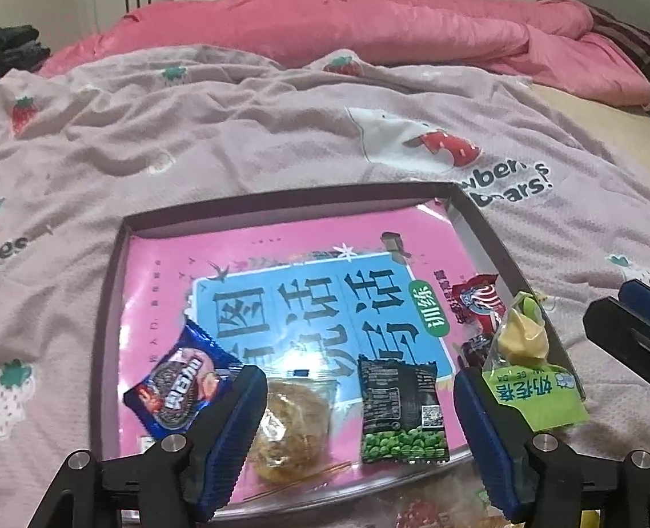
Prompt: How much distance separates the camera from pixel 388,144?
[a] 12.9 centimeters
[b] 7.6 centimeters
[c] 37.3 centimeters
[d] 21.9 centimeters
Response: c

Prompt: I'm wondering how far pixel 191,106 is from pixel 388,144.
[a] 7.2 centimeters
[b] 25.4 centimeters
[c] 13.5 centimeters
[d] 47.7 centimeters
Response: b

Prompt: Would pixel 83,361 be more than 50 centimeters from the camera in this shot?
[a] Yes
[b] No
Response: b

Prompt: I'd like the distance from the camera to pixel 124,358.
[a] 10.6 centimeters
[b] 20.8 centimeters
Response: b

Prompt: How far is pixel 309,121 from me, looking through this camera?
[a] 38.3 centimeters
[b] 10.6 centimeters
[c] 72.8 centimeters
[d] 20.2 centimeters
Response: a

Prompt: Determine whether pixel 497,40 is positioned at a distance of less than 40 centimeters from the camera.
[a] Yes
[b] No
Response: b

